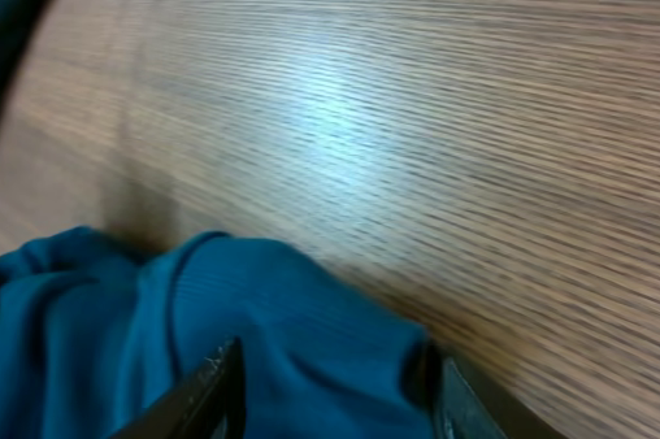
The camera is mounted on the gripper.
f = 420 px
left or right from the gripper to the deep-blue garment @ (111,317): left
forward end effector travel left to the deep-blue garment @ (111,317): 0.070 metres
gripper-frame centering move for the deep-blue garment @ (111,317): left 0.100 metres, down 0.047 metres
